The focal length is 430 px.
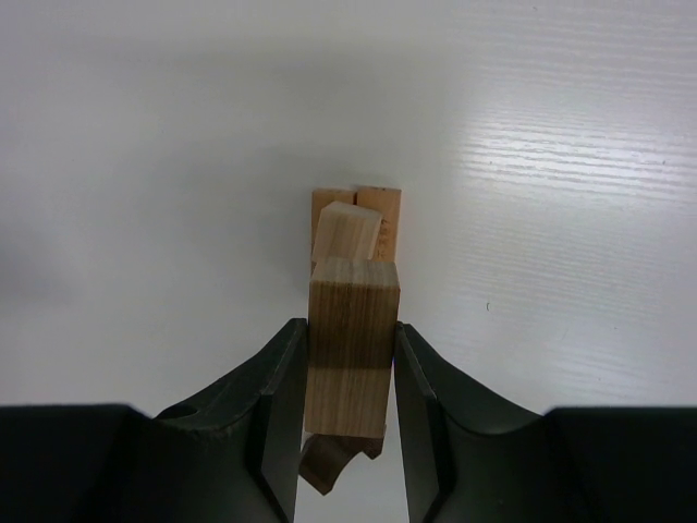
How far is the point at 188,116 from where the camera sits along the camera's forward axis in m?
0.262

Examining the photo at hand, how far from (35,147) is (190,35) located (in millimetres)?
137

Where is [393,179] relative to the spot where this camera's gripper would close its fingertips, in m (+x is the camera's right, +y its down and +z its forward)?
(0.025, -0.073, 0.103)

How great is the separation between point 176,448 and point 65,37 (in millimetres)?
320

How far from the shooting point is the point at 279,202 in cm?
26.8

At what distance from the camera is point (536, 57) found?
22.1 cm

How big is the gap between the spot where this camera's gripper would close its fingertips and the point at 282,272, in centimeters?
14.2

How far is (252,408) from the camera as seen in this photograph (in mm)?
73

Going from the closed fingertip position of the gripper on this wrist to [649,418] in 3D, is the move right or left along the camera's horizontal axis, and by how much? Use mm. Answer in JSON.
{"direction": "right", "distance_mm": 26}

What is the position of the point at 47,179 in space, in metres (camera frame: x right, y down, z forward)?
(-0.213, -0.060, 0.292)

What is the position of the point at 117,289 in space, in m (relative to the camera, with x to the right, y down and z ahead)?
(-0.174, 0.016, 0.309)

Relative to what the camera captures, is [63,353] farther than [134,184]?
Yes

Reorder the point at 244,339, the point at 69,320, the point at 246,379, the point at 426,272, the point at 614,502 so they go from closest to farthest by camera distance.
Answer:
the point at 614,502 < the point at 246,379 < the point at 426,272 < the point at 244,339 < the point at 69,320

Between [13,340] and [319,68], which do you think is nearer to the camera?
[319,68]

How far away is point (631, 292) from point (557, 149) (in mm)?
95

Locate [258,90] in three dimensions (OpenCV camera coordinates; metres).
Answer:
(-0.057, -0.103, 0.250)

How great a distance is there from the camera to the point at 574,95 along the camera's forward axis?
223 millimetres

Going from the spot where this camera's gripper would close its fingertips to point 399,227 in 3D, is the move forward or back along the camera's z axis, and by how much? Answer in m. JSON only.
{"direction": "forward", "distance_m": 0.111}

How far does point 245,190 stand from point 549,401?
238 millimetres

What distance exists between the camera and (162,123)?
266 mm

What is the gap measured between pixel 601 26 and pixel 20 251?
1.314ft

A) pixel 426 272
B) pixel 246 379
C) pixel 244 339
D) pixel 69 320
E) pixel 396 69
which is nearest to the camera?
pixel 246 379

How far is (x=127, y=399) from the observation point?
33.9 centimetres

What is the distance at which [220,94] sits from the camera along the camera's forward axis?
0.834 feet

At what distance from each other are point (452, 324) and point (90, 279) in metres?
0.259

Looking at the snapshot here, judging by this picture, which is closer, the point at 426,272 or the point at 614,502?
the point at 614,502

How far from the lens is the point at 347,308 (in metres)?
0.140
